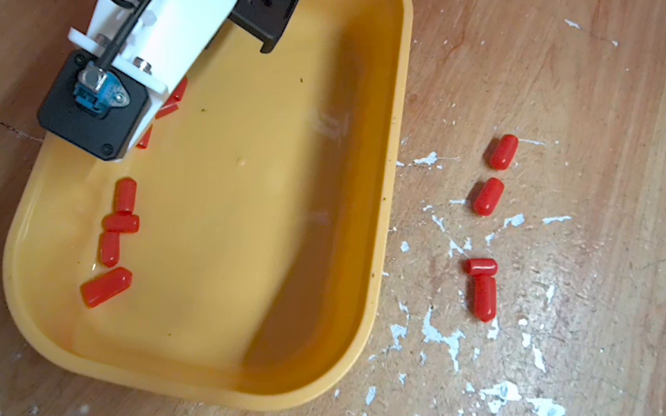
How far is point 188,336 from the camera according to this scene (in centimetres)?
25.4

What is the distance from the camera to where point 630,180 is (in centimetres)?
32.5

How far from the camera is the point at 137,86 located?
170 millimetres

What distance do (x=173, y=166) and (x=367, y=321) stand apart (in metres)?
0.151

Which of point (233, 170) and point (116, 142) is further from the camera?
point (233, 170)

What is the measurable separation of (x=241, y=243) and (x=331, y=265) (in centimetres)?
5.4

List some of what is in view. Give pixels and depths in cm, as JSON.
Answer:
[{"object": "screw protection sleeves", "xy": [119, 223], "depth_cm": 26.1}]

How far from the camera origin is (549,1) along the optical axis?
36.2 cm

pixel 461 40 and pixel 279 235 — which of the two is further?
pixel 461 40

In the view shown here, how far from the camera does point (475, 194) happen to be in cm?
30.6

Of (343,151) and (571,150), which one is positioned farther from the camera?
(571,150)

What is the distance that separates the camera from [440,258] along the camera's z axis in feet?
0.950

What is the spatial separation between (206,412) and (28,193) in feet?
0.442

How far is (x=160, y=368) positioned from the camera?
24.1 centimetres

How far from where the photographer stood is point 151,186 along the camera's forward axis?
27.5 cm

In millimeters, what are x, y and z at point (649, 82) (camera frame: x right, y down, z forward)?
(226, -86, 352)

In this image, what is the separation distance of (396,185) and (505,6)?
0.165 m

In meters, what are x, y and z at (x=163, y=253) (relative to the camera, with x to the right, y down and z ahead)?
(-0.098, 0.024, 0.265)
